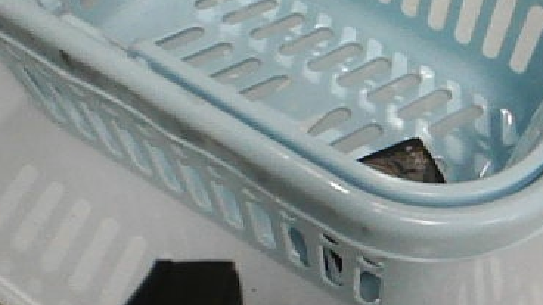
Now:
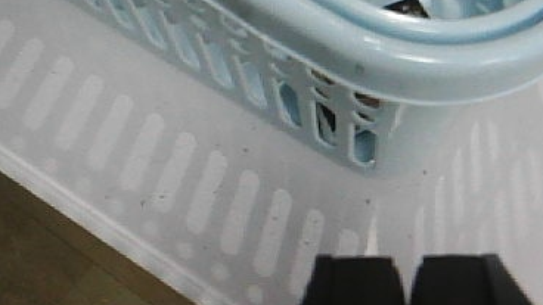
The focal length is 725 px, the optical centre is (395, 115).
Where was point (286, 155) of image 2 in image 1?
[294, 294]
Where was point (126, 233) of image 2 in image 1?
out of view
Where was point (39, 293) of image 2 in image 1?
out of view
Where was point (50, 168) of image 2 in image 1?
out of view
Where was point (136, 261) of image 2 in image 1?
out of view
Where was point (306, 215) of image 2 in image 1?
out of view
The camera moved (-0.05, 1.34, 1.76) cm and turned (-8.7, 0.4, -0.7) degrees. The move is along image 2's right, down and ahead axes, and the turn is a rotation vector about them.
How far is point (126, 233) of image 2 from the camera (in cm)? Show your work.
Same point in image 1: out of view, so can't triangulate
Depth by eye ≈ 34.6 cm
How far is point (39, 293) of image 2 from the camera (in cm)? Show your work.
Same point in image 1: out of view, so can't triangulate
Depth by eye ≈ 112.6 cm
